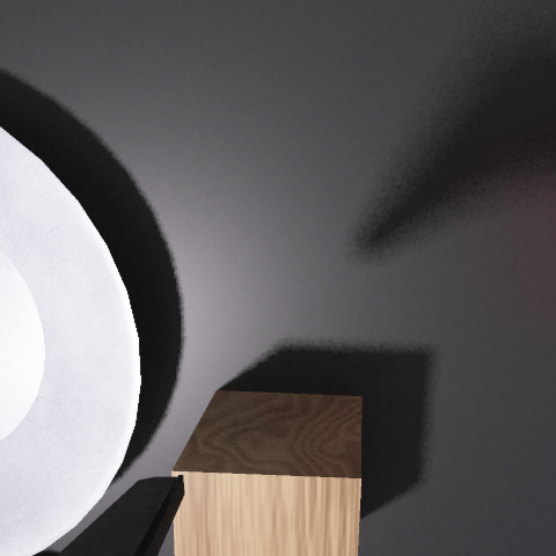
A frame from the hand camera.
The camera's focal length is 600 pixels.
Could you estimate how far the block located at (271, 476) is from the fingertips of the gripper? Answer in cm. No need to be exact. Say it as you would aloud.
five centimetres
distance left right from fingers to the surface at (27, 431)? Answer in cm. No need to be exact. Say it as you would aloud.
left eleven centimetres
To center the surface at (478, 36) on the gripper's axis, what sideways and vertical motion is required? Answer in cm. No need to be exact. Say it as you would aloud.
right three centimetres and up nine centimetres
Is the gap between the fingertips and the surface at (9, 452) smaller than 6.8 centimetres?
nope
